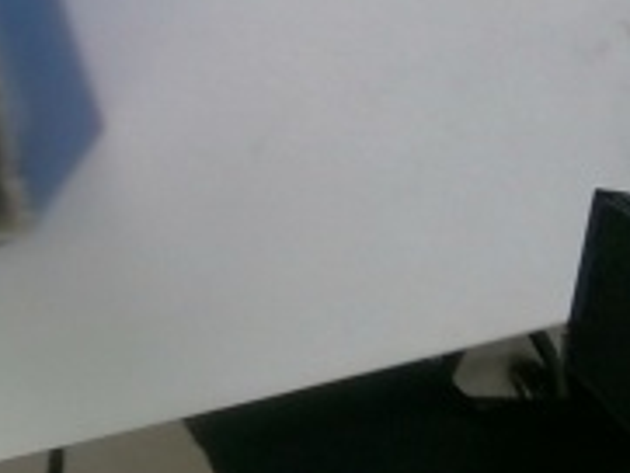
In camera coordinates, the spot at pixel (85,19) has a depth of 29.7 centimeters.
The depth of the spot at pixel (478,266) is 36.4 centimeters.
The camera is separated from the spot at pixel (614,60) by 34.8 centimeters.
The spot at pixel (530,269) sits 36.9 centimeters from the camera.
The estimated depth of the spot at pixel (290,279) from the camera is 34.8 centimeters.
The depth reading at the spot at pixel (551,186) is 35.9 centimeters.
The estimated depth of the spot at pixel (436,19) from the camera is 32.7 centimeters.
